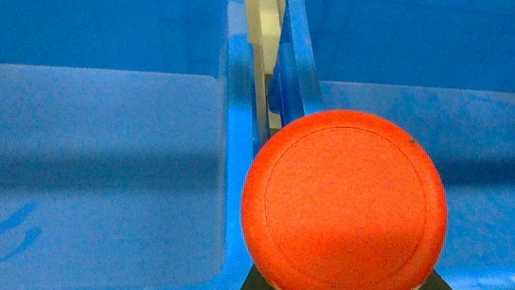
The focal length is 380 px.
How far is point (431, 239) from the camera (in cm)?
6.5
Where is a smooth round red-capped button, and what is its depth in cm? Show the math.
Position in the image: (345, 210)
Endpoints: (241, 212), (446, 212)
Size in pixels = 446 − 241 = 205 px
Real size ≈ 3.6 cm
Depth = focal length × real size ÷ size in pixels = 380 × 3.6 ÷ 205 = 6.7 cm
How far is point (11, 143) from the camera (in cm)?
38.7
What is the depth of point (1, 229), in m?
0.339
